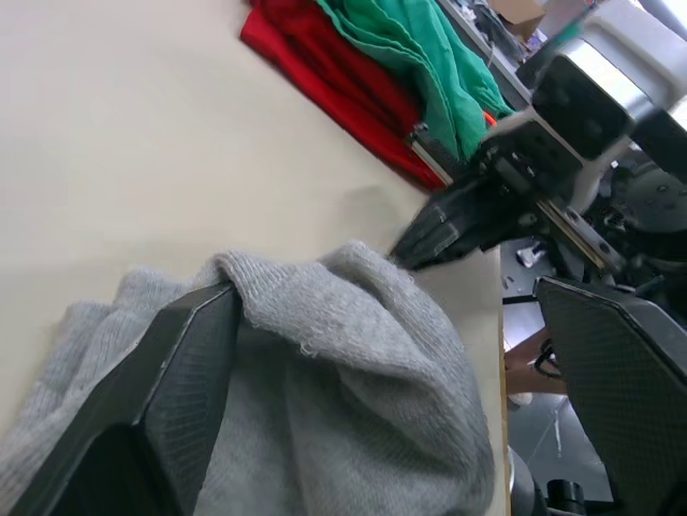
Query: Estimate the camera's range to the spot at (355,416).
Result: Roughly 97 mm from the viewpoint.
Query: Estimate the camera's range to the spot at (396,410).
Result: Roughly 86 mm from the viewpoint.
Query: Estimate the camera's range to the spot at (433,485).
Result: Roughly 87 mm from the viewpoint.
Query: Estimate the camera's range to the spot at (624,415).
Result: Roughly 68 mm from the viewpoint.
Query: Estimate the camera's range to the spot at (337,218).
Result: Roughly 234 mm from the viewpoint.
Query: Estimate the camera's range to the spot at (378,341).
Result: Roughly 84 mm from the viewpoint.
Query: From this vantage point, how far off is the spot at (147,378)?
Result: 61 mm.
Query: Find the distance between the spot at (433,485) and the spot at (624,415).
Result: Roughly 39 mm in a straight line.
